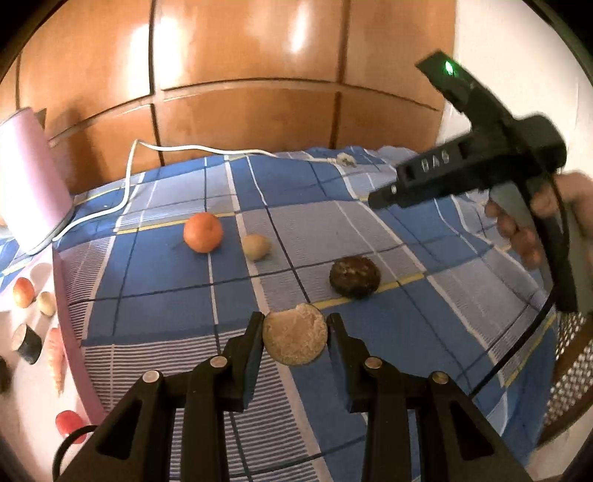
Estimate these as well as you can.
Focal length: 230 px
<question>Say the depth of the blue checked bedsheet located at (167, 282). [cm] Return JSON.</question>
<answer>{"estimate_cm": 18.9}</answer>
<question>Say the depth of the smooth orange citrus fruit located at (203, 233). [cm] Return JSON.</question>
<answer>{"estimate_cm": 20.3}</answer>
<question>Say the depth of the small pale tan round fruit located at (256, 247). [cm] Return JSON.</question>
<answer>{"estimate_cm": 21.2}</answer>
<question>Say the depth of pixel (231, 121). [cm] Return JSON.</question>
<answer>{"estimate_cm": 38.8}</answer>
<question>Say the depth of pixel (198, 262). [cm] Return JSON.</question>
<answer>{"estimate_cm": 21.3}</answer>
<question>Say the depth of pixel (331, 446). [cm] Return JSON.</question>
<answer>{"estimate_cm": 10.1}</answer>
